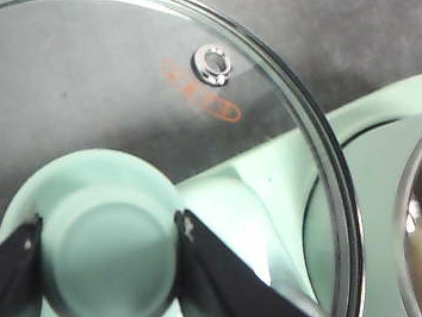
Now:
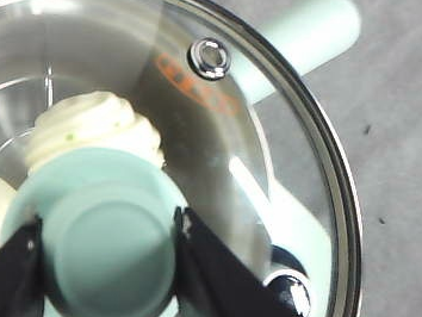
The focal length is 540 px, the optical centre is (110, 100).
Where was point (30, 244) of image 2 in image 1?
on the gripper
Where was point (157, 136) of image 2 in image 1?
out of view
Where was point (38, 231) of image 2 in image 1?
on the gripper
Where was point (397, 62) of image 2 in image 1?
out of view
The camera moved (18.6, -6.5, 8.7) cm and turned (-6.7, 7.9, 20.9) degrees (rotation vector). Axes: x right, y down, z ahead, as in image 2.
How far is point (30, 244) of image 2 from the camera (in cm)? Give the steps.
Same point in image 1: it moves with the camera, so can't triangulate
Depth by eye ~ 10.5 cm
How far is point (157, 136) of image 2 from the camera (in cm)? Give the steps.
Same point in image 1: out of view, so can't triangulate
Depth by eye ~ 17.8 cm
